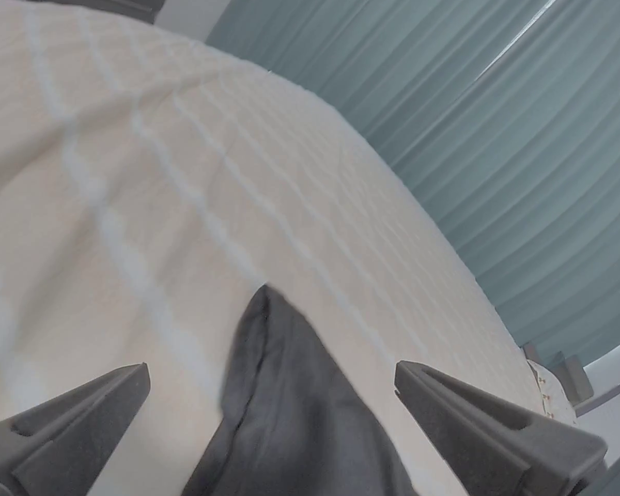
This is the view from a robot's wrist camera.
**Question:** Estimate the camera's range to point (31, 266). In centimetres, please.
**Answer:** Around 8.5 cm.

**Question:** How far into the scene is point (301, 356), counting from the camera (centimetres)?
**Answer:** Around 15.8 cm.

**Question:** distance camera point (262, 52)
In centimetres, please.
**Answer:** Around 149.1 cm.

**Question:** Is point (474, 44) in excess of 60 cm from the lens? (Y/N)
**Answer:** Y.

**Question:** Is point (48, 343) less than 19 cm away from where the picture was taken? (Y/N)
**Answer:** Y.

